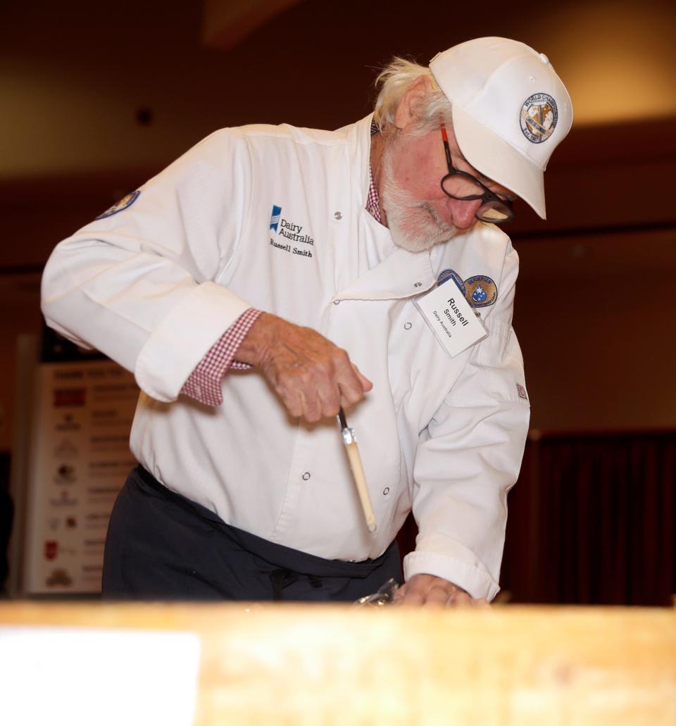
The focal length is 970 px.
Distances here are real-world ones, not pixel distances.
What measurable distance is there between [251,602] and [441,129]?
796mm

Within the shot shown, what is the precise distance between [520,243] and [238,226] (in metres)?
5.05

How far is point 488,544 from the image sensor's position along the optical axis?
4.99 ft

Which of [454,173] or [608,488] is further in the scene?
[608,488]

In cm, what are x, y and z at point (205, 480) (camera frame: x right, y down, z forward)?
(-20, 18, 146)

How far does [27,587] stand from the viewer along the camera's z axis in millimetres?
4934

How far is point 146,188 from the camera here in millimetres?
1431

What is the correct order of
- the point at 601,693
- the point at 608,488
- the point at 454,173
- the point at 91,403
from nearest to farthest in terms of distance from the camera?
the point at 601,693
the point at 454,173
the point at 91,403
the point at 608,488

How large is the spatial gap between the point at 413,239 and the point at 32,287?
6.30m

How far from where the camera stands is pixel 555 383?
745cm

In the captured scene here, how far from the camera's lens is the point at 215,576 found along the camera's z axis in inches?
57.6

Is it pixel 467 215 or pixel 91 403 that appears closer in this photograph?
pixel 467 215

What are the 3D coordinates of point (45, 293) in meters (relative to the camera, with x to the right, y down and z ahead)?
(-0.41, -0.10, 1.36)

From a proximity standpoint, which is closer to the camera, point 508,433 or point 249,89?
point 508,433

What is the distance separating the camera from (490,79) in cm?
153

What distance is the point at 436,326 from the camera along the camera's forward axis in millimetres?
1635

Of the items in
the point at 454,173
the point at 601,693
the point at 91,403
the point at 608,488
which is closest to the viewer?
the point at 601,693

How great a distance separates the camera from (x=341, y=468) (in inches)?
59.4

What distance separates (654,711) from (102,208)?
20.9 ft

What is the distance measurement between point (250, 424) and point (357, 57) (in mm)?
3586

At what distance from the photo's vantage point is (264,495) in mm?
1459

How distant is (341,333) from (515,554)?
5.64m

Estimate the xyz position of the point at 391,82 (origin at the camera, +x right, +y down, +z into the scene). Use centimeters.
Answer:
(9, -48, 166)
